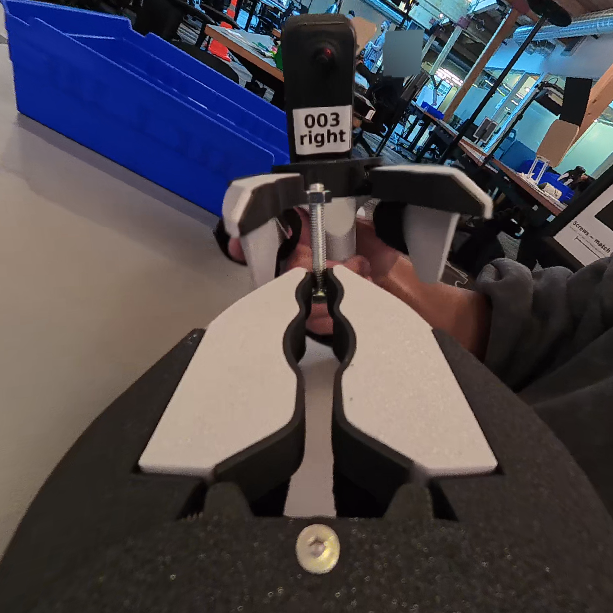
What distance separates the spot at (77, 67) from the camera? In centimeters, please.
35.4 cm
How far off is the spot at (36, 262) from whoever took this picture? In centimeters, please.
27.3 cm
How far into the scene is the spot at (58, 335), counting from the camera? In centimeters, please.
24.1 cm
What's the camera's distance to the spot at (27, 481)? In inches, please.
7.1 in
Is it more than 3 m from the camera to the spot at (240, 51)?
nope
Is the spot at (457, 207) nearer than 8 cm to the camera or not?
nope
